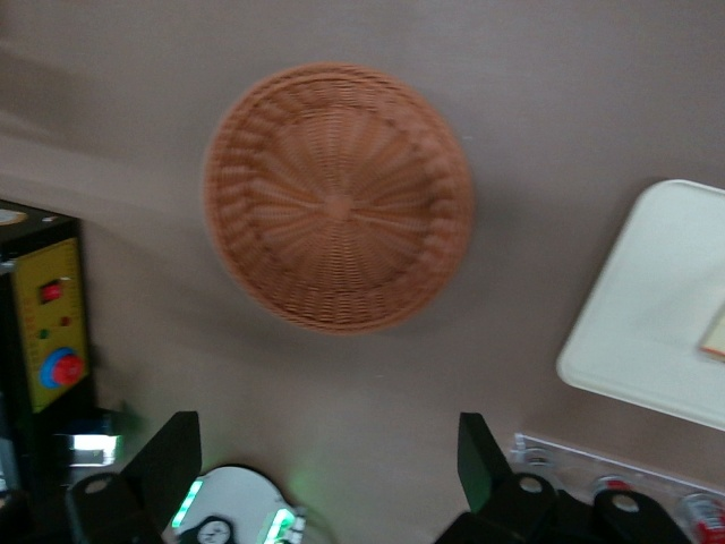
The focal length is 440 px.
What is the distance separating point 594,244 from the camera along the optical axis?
0.491 meters

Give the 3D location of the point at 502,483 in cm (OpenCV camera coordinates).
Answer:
(3.4, 5.1, 10.8)

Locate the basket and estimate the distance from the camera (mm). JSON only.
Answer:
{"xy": [338, 197], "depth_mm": 509}

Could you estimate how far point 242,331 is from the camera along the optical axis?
0.621 metres

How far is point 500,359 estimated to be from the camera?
0.565m

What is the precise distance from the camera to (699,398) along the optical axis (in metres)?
0.534

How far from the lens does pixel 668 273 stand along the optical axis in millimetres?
486

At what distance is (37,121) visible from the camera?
0.556 metres

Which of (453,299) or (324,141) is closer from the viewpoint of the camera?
(324,141)

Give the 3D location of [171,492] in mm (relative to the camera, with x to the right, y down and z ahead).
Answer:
(-56, 62, 127)

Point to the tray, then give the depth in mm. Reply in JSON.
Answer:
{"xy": [650, 307], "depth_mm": 504}

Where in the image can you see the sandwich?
(716,336)

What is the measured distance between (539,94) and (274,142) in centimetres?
28.8

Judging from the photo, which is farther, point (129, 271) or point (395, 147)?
point (129, 271)

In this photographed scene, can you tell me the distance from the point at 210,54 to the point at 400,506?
2.242 feet

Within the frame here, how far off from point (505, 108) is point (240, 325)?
435 mm

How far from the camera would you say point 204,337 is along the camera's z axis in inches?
25.07

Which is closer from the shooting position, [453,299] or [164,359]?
[453,299]

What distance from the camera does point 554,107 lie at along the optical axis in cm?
44.7

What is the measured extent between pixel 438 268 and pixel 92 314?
525mm
